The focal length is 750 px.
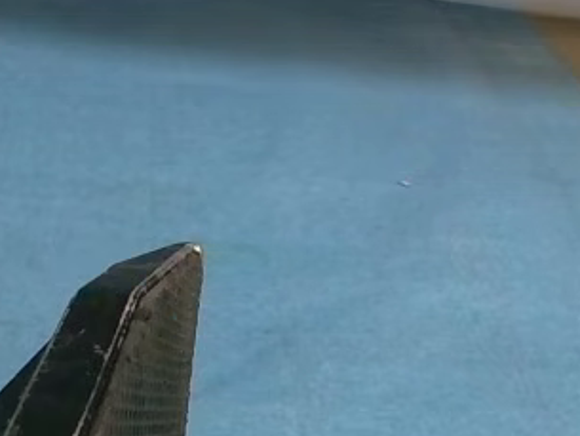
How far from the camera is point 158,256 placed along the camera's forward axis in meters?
0.095

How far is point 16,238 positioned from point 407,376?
15.4 centimetres

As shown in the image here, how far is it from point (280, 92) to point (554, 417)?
0.229 metres

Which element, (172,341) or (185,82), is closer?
(172,341)

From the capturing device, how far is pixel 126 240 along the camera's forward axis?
0.296 metres

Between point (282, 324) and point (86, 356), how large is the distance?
0.207 metres

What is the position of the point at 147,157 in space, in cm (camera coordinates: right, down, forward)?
(-6.4, -2.7, 34.3)

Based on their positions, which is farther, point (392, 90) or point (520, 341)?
point (392, 90)

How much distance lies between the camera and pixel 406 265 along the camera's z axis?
31.6cm

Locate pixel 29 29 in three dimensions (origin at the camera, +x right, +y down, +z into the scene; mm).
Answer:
(-145, -105, 422)

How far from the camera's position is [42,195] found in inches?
12.21

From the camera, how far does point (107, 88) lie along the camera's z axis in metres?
0.386

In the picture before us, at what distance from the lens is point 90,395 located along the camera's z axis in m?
0.068

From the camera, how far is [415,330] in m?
0.287

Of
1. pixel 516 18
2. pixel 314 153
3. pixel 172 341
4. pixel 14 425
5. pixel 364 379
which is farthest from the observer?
pixel 516 18

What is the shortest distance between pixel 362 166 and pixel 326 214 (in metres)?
0.048

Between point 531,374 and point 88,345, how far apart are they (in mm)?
238

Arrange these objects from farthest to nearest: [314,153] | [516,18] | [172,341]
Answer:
1. [516,18]
2. [314,153]
3. [172,341]

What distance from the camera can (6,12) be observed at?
0.436 metres

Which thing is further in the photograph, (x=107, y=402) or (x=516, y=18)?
(x=516, y=18)

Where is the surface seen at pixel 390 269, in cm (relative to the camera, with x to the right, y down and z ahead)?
(4.2, 2.1, 31.2)

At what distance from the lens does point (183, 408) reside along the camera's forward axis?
0.310 ft

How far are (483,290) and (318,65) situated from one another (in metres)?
0.199
